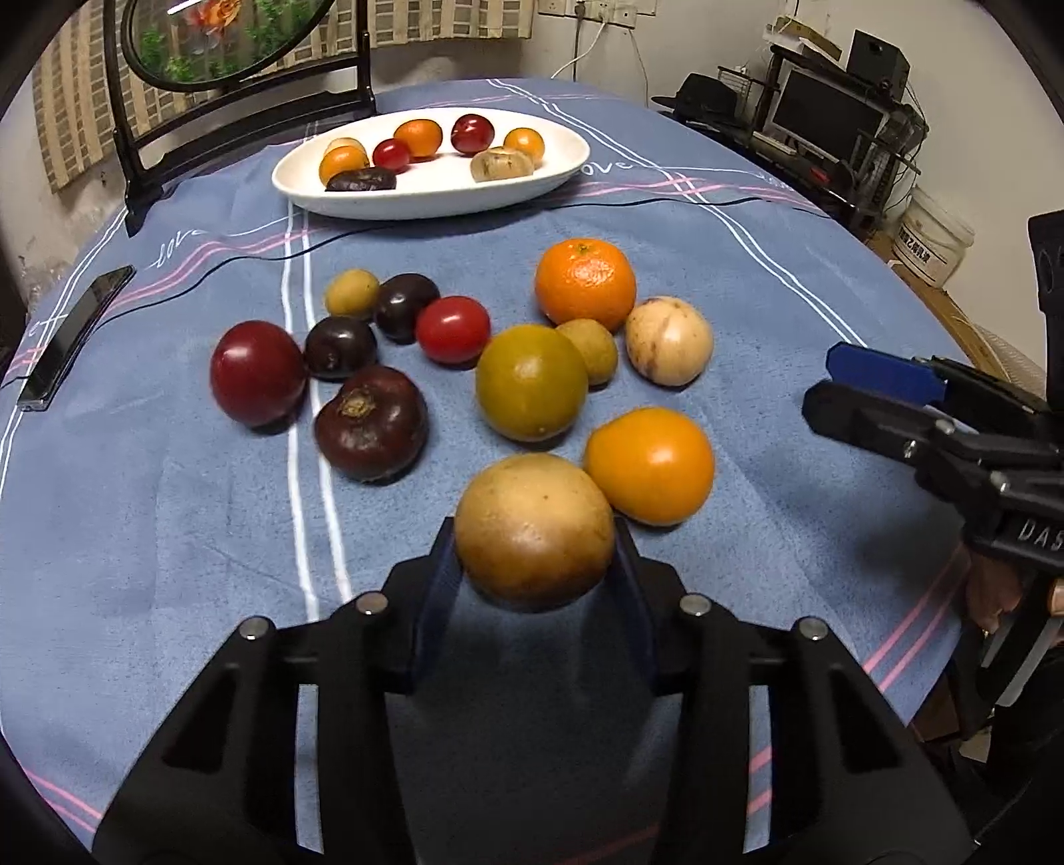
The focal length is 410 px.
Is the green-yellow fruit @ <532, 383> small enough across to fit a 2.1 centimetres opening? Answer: no
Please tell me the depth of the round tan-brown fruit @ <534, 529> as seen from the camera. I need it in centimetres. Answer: Close to 9.9 centimetres.
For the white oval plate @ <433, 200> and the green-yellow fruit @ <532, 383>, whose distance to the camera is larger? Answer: The white oval plate is further away.
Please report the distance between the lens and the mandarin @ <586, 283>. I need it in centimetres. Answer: Roughly 16.1 centimetres from the viewpoint.
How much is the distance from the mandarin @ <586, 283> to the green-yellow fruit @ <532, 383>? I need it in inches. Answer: That's roughly 2.4 inches.
